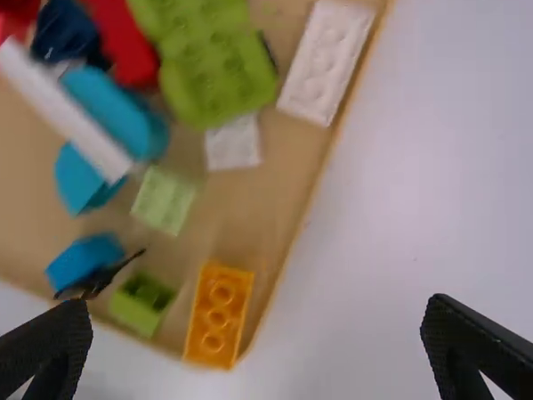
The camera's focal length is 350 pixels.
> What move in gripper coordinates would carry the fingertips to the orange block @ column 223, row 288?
Left: 2 cm, down: 7 cm, forward: 9 cm
